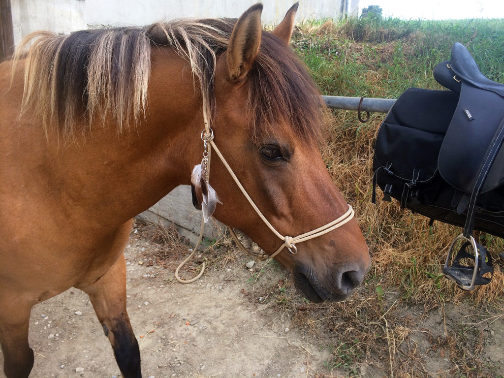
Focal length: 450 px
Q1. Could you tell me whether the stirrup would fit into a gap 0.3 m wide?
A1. yes

